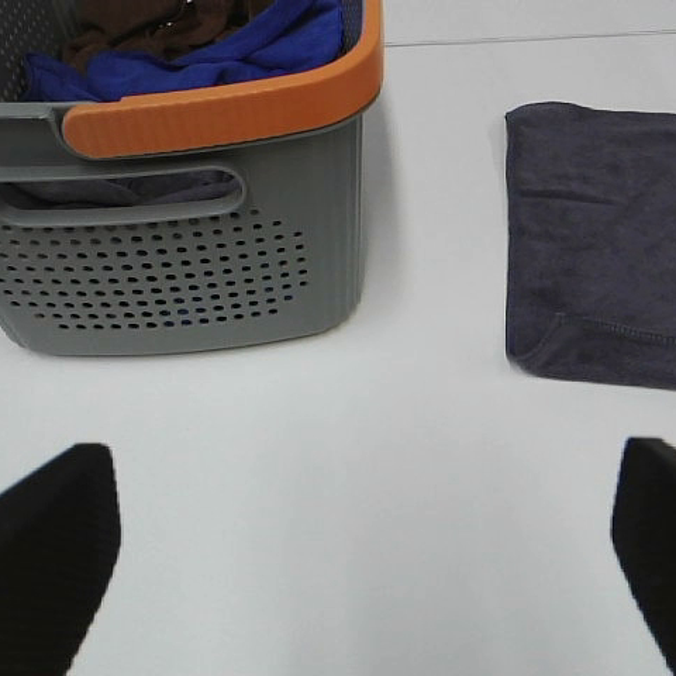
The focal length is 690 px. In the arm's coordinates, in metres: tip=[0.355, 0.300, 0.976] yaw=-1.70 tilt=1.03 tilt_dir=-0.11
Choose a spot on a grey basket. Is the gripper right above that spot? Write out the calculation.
Grey basket: at (251, 266)
Where the gripper would land: below the image
Error right in the image ≈ -0.065 m
Error up in the image ≈ 0.205 m
Image right, in the arm's axes = (cos(yaw), sin(yaw)) = (cos(-1.70), sin(-1.70)) = (-0.129, -0.992)
Image up, in the arm's axes = (-sin(yaw), cos(yaw)) = (0.992, -0.129)
Move = error right · image right + error up · image up = -0.065 · (-0.129, -0.992) + 0.205 · (0.992, -0.129) = (0.212, 0.038) m
Target = tip + move = (0.355, 0.300) + (0.212, 0.038) = (0.567, 0.338) m
Distance to move = √(0.212² + 0.038²) = 0.215 m
Lined up (within 0.02 m)? 0.215 ≥ 0.02, so no
